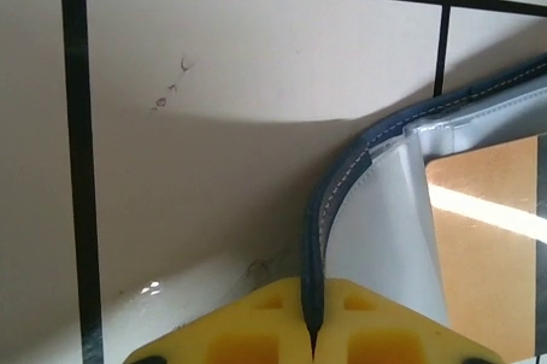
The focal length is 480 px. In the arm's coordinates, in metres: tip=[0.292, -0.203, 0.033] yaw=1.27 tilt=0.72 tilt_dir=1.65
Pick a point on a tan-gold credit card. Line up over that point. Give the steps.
Tan-gold credit card: at (489, 238)
Spot straight below the gripper: (249, 258)
Offset right in the image ≈ 0.074 m
Offset up in the image ≈ -0.010 m (as if seen from straight overhead; perspective puts the point's pixel above the landing spot)
Image right, in the arm's axes = (cos(yaw), sin(yaw)) = (cos(1.27), sin(1.27)) = (0.296, 0.955)
Image up, in the arm's axes = (-sin(yaw), cos(yaw)) = (-0.955, 0.296)
Move = offset right × image right + offset up × image up = 0.074 × (0.296, 0.955) + (-0.010) × (-0.955, 0.296) = (0.031, 0.068) m
New position = tip + move = (0.292, -0.203) + (0.031, 0.068) = (0.323, -0.135) m
Distance to move = √(0.031² + 0.068²) = 0.075 m
Lined up to begin with (within 0.02 m)? 0.075 ≥ 0.02, so no
